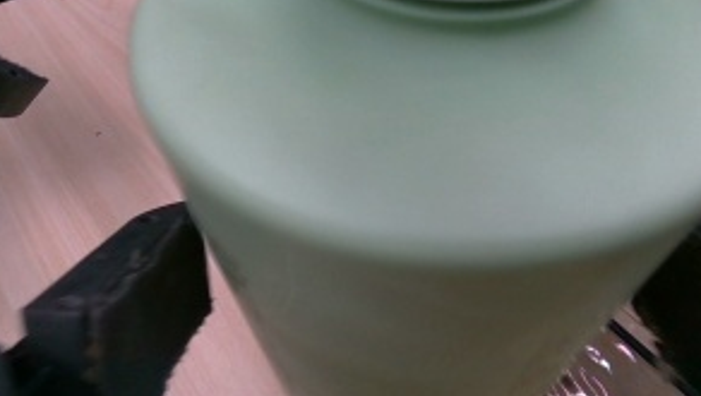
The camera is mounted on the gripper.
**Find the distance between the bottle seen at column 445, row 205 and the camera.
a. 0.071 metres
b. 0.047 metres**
b

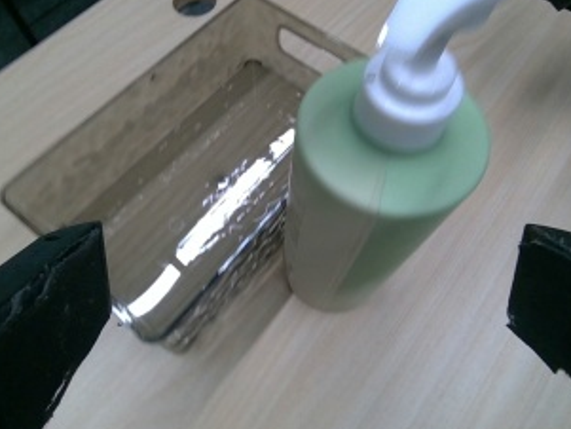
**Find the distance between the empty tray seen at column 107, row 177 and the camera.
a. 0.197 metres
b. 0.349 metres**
b

